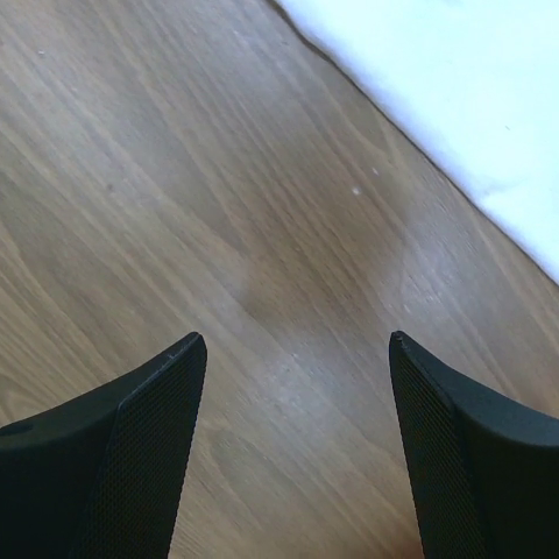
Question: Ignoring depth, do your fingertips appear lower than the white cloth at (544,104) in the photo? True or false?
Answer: True.

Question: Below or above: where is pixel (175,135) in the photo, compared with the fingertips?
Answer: Above.

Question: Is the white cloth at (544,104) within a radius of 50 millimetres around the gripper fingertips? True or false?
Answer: False.

